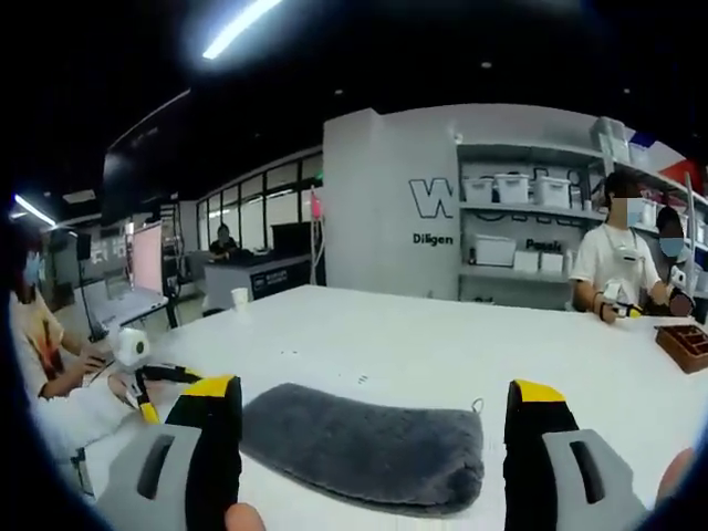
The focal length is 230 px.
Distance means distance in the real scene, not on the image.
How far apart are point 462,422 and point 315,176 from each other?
415.6 cm

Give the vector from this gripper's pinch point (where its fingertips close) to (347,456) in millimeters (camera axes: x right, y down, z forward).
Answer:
(-34, 170, 104)

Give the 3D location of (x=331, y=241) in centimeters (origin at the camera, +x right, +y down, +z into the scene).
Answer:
(-45.8, -47.6, 306.8)

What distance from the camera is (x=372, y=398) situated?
1.284ft

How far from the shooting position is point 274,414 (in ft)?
1.003

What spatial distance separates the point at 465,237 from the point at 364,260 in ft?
4.109

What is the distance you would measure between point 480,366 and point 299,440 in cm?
40.9

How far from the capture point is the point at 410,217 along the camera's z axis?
8.786 feet

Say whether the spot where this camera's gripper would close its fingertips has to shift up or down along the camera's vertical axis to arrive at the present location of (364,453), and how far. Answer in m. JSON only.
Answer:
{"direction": "down", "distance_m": 0.168}

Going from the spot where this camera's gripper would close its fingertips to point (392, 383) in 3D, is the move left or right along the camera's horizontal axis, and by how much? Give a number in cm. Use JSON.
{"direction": "right", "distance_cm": 4.2}

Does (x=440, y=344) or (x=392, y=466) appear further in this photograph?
(x=440, y=344)

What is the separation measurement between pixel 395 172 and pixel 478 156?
3.385ft

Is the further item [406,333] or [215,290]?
[215,290]

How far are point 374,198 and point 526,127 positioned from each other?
2089 millimetres

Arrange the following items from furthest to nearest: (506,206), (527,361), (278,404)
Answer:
(506,206) → (527,361) → (278,404)

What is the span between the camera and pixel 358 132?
2.592 metres

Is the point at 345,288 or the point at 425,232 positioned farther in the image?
the point at 345,288

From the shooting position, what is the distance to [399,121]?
2.466 meters

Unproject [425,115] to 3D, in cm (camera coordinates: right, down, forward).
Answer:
(72.9, -198.7, 230.9)

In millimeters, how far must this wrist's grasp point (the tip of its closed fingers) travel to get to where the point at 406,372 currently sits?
387

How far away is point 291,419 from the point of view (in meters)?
0.298

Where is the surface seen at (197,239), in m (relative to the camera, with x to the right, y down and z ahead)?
(-5.082, -1.150, 5.682)

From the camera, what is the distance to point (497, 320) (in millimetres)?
712

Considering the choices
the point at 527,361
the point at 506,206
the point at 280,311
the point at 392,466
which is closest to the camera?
the point at 392,466

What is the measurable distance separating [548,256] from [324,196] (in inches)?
107.96

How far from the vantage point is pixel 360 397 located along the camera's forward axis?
0.396 m

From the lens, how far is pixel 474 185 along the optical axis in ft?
6.107
